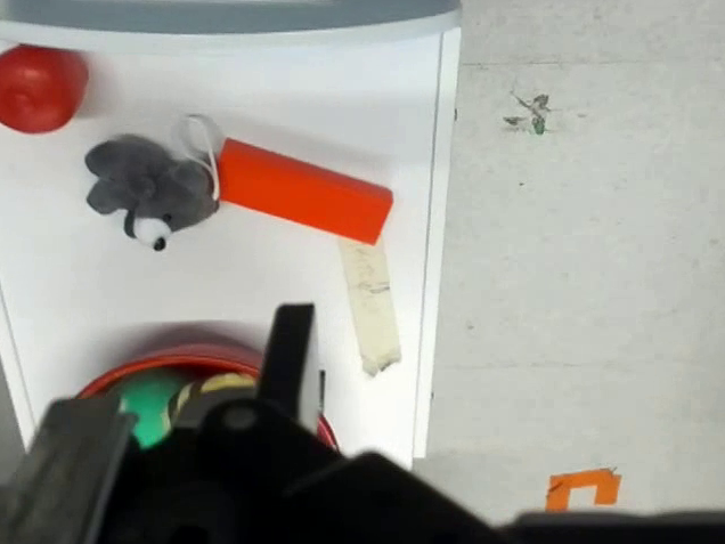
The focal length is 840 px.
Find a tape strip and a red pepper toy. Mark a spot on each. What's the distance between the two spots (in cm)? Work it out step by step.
Tape strip: at (369, 307), depth ~ 47.9 cm
Red pepper toy: at (35, 90), depth ~ 36.3 cm
Difference across the image ~ 17.5 cm
Depth difference = 47.9 - 36.3 = 11.6 cm
Distance = sqrt(difference across the image**2 + depth difference**2) = sqrt(17.5**2 + 11.6**2) = 21.0 cm
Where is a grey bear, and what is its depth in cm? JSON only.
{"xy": [154, 184], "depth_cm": 39.8}
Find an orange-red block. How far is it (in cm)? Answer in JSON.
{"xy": [304, 188], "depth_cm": 42.4}
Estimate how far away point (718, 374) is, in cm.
159.7
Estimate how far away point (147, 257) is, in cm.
45.8
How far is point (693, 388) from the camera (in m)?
1.612
